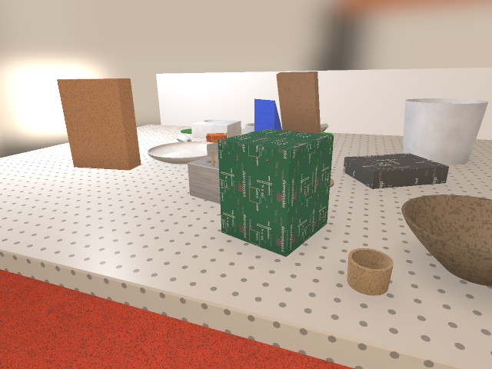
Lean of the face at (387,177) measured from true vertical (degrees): 0°
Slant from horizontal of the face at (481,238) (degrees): 45°
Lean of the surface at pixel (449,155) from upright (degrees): 6°
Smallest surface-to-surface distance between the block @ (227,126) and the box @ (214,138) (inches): 0.4 in
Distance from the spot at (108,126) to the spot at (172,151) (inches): 7.8 in
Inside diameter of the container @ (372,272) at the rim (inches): 1.3 in
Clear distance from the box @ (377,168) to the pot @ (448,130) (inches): 2.6 in
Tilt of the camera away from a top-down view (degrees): 71°
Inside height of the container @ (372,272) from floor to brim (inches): 1.0 in
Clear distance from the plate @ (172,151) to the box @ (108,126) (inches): 0.8 in
